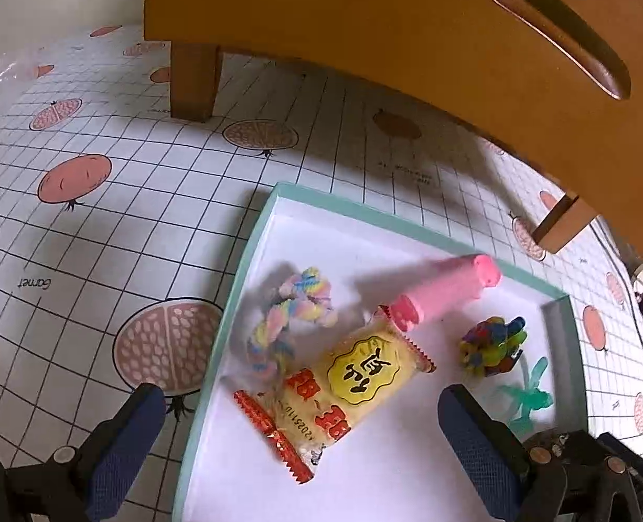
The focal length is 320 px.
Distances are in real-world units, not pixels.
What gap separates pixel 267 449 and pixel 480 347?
0.149 meters

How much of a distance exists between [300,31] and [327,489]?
0.224m

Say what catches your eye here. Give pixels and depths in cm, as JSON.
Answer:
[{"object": "snack packet", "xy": [349, 388], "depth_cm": 14.8}, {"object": "tray", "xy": [218, 354], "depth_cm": 14.7}]

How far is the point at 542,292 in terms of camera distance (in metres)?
0.257

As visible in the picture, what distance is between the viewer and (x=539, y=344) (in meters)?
0.243

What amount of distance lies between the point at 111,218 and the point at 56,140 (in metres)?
0.154

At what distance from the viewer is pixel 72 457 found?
1.98 inches

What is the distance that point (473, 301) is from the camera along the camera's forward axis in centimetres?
24.3

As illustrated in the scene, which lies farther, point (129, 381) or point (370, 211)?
point (370, 211)

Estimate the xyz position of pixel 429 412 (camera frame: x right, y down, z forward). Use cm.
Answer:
(7.0, 9.4, 18.0)

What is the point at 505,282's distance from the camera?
255 millimetres

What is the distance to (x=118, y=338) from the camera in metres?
0.156

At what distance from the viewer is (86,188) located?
8.14 inches

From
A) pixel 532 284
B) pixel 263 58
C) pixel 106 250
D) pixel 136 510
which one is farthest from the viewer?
pixel 263 58

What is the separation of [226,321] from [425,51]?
160mm

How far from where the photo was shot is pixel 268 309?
7.47 inches

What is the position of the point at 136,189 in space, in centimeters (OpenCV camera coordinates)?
(-14.3, -5.9, 21.9)

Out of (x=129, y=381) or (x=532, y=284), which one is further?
(x=532, y=284)
